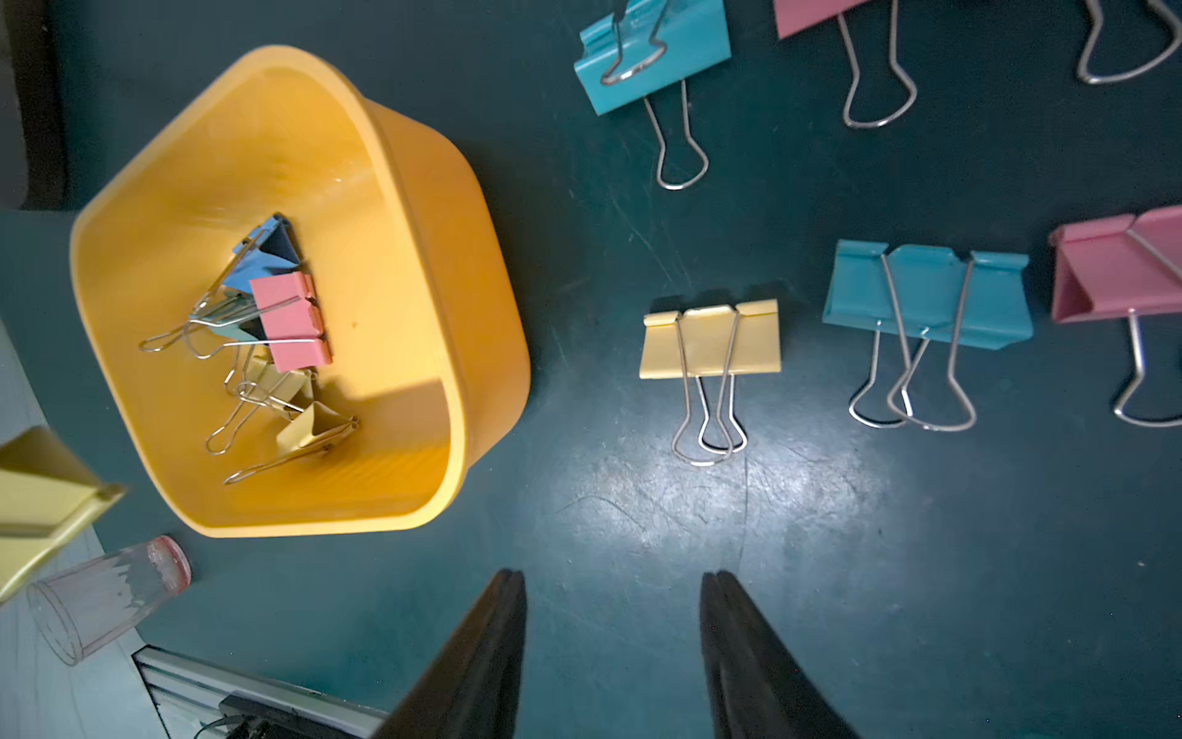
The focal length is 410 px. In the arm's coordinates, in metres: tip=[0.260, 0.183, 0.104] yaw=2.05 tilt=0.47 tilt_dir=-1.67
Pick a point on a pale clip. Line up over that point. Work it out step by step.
Pale clip: pixel (711, 340)
Where the gripper would land: (689, 439)
Error right in the image ≈ 0.009 m
Error up in the image ≈ 0.044 m
Image right, in the arm's axes = (cos(yaw), sin(yaw)) = (cos(2.05), sin(2.05)) = (-0.461, 0.887)
Image up, in the arm's axes = (-sin(yaw), cos(yaw)) = (-0.887, -0.461)
Move = error right * image right + error up * image up = 0.009 * (-0.461, 0.887) + 0.044 * (-0.887, -0.461) = (-0.043, -0.012) m
New position = tip + move = (0.260, 0.183) + (-0.043, -0.012) = (0.217, 0.171) m
Length of the move = sqrt((-0.043)^2 + (-0.012)^2) = 0.045 m
Lined up before the move (within 0.02 m)? 0.045 >= 0.02, so no
